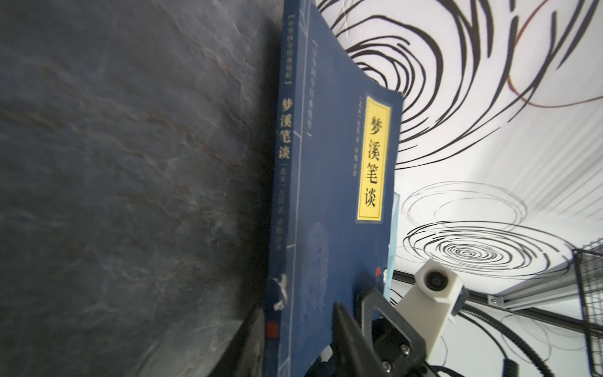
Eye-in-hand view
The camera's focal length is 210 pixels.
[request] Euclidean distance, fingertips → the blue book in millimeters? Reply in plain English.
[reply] Straight-line range from the fingertips to the blue book: 107 mm.
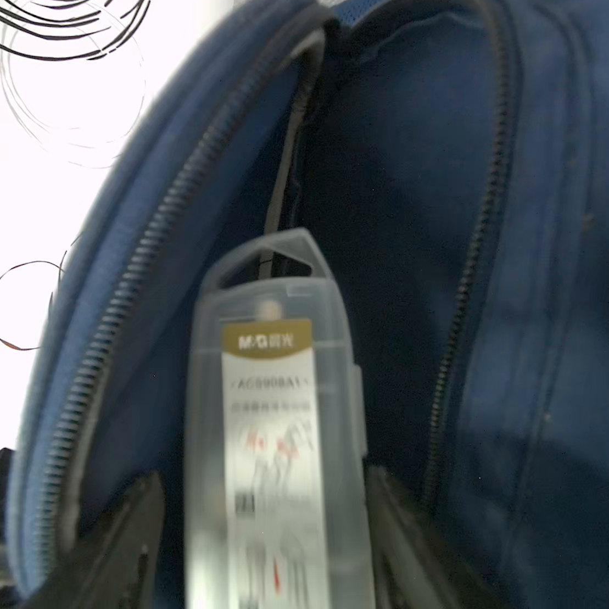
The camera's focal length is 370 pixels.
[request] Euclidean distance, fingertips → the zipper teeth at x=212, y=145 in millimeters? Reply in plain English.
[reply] Straight-line range from the fingertips to the zipper teeth at x=212, y=145: 78 mm.
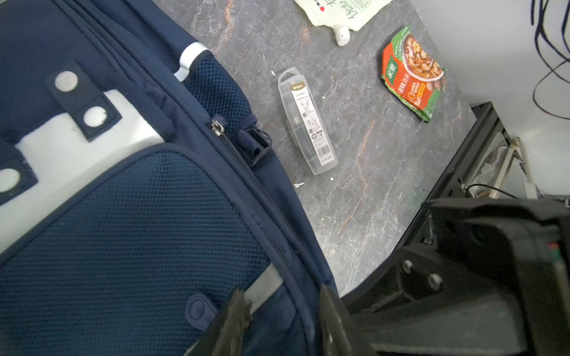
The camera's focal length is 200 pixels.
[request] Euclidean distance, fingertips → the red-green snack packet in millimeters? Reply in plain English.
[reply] Straight-line range from the fingertips to the red-green snack packet: 430 mm.
